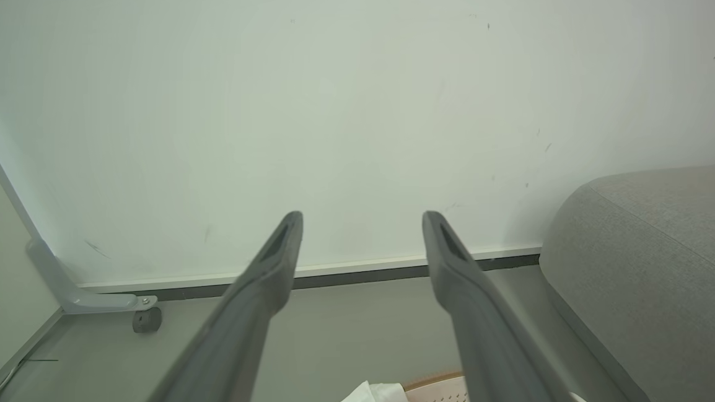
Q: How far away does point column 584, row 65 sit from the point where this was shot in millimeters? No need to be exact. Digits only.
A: 593
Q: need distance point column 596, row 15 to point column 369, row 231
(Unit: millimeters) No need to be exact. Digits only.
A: 632
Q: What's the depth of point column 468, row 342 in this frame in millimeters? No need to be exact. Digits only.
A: 71
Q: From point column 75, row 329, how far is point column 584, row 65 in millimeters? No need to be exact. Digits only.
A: 1278
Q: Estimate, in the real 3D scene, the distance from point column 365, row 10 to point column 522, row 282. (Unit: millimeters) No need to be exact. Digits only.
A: 728
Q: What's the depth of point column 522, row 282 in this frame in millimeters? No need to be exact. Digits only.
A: 760
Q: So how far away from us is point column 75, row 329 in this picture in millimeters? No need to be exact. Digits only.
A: 671
